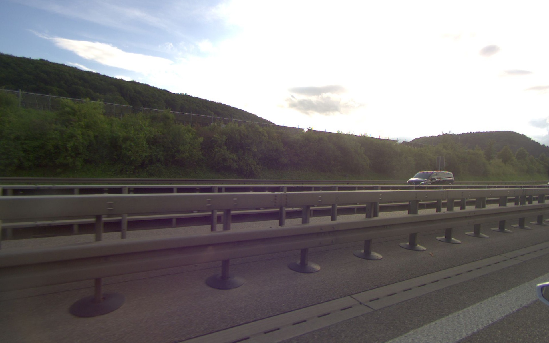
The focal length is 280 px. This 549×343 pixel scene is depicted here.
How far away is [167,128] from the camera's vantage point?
90.6ft

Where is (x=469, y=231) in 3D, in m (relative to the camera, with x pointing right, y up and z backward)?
(4.76, -1.37, -6.94)

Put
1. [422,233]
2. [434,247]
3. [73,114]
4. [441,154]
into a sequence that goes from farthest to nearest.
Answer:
1. [441,154]
2. [73,114]
3. [422,233]
4. [434,247]

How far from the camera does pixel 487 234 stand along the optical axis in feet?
22.1

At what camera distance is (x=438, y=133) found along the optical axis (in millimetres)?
60911

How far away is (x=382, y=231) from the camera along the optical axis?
455cm

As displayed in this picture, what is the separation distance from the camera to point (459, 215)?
600 centimetres

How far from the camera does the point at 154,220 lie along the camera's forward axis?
4426 millimetres

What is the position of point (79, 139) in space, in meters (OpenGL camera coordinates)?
(-14.37, 2.38, -20.48)

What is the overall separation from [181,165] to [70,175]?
8.35 metres

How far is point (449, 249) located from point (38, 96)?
3443 cm

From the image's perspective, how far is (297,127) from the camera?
42.2 metres

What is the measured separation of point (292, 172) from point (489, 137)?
6502 centimetres

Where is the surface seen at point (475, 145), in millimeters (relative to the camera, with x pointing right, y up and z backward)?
(51130, 6920, -72318)

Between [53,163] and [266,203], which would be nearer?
[266,203]

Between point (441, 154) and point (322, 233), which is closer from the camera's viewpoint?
point (322, 233)

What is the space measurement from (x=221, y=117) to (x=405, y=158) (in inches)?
1067

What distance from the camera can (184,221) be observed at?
4614 millimetres

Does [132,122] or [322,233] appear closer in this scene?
[322,233]

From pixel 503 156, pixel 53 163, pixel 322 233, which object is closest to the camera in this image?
pixel 322 233

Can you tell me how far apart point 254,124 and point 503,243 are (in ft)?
91.1

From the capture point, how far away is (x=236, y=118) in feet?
120

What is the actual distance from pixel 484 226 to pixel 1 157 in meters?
26.3
